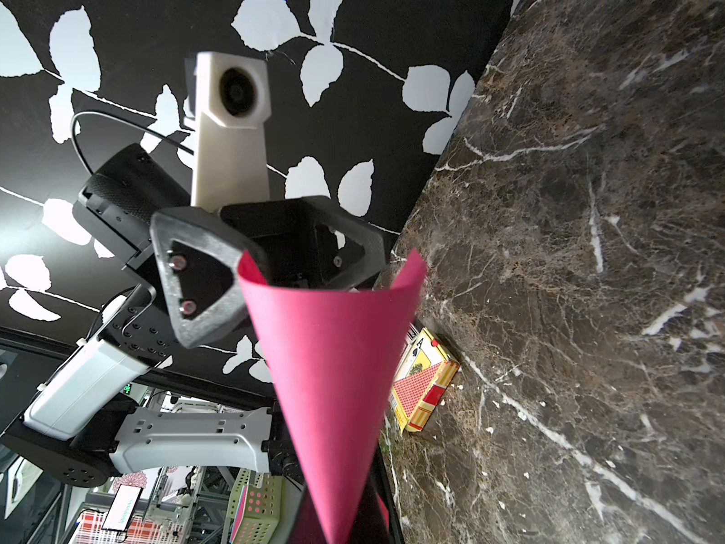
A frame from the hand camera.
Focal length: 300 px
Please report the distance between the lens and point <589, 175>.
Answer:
11.8 inches.
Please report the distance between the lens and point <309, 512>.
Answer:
2.5 inches.
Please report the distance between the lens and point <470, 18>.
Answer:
21.5 inches.
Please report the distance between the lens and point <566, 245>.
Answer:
11.6 inches.
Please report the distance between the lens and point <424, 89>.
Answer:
22.6 inches.
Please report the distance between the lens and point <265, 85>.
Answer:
6.0 inches.
